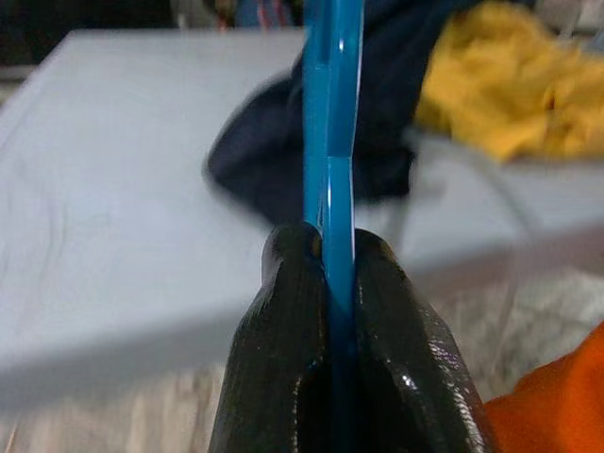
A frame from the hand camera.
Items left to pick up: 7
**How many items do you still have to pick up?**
I have 7 items left to pick up.

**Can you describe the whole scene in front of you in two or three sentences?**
Two dark, shiny gripper fingers reach up from the bottom of the view, with a long blue object running between them. Behind them is a blurry pale table with dark navy and yellow cloth lying on it. Something bright orange shows in the bottom right corner.

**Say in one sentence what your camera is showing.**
A long, glossy blue object stands upright between two dark gripper fingers, with a blurry pale tabletop and some cloth behind it.

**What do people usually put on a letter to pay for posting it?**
A postage stamp.

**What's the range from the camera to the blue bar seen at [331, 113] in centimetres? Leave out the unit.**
8.0

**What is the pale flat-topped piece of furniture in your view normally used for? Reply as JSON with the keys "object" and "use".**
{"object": "table", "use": "holding things up at a convenient height for work or meals"}

